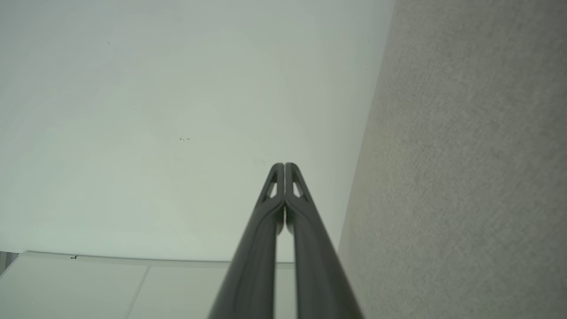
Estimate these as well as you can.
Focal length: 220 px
Determine whether the surface at (516, 267) is positioned farther from the camera than the surface at (229, 36). (Y/N)

N

Work out how far the surface at (245, 119) is from the camera's viewpoint.

Around 0.533m

Give the depth of the surface at (52, 76) relative to the camera.

Around 0.488m

How much farther from the viewer is the surface at (253, 21) than the surface at (398, 269)?

Around 0.195m

What depth does the camera see the surface at (191, 29) at?

Around 0.438m

